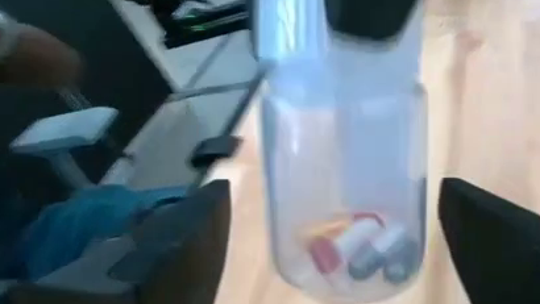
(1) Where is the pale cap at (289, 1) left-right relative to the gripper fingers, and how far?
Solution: Left: 0.4 inches.
